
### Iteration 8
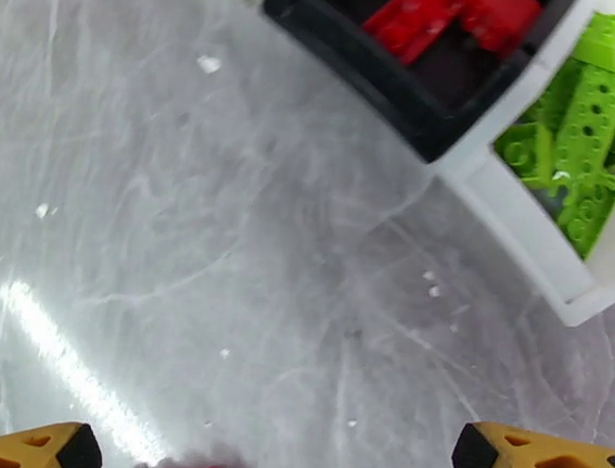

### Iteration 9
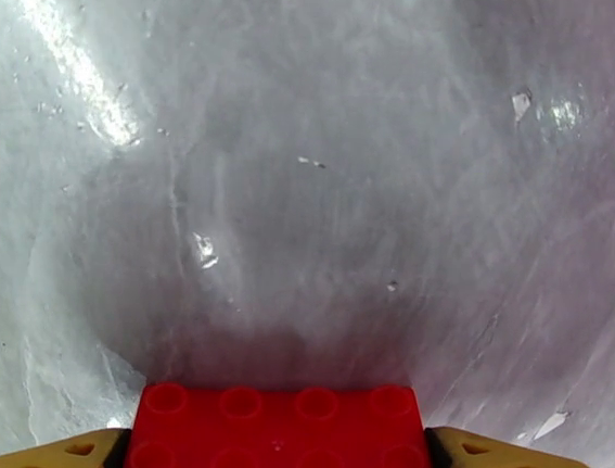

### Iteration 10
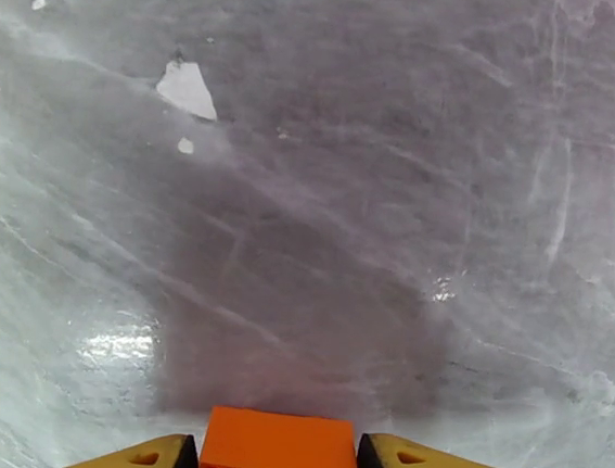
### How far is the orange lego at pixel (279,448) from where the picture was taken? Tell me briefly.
Looks like 8 centimetres.

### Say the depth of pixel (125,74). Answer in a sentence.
It's 8 centimetres away.

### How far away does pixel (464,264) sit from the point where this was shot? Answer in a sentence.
The camera is 9 centimetres from pixel (464,264).

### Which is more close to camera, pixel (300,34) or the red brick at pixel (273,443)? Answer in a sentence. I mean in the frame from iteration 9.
It looks like pixel (300,34) is nearer.

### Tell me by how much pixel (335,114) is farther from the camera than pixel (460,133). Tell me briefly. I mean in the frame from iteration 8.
Approximately 4 centimetres.

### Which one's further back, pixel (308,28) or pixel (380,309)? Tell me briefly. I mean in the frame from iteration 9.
Farther: pixel (380,309)

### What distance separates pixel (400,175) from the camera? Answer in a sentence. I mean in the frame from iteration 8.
That's 24 centimetres.

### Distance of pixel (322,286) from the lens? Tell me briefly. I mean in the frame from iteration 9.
Around 8 centimetres.

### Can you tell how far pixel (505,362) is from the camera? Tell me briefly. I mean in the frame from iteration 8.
Roughly 24 centimetres from the viewpoint.

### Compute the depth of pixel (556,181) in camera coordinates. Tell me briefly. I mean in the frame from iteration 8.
Estimated at 23 centimetres.

